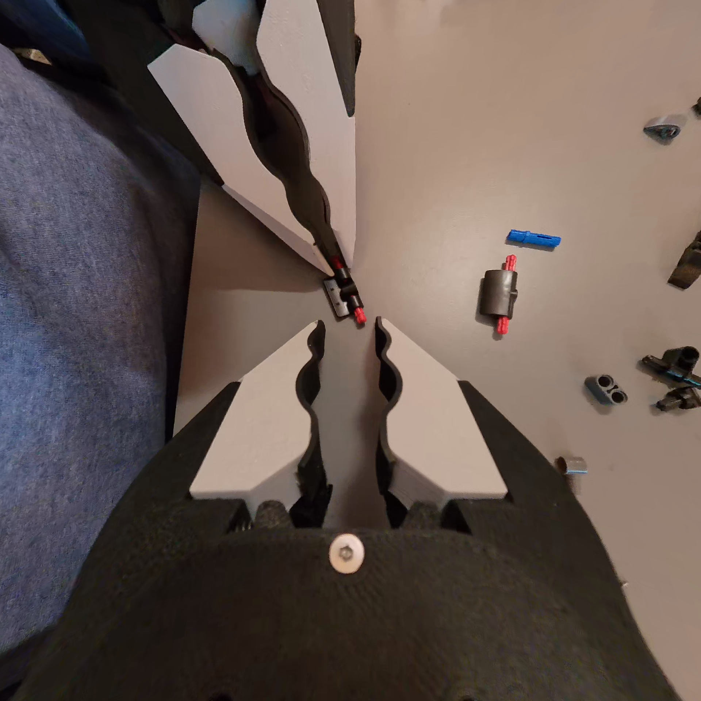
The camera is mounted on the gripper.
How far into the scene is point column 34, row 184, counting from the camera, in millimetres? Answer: It's about 125 millimetres away.
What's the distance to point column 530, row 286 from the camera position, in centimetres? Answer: I'd say 15.0 centimetres.
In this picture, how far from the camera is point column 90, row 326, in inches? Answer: Looks like 5.0 inches.
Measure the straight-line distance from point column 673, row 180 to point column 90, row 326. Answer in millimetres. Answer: About 289 millimetres apart.
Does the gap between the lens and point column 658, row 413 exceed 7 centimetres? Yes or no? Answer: Yes
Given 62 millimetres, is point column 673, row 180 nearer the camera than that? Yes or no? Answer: No
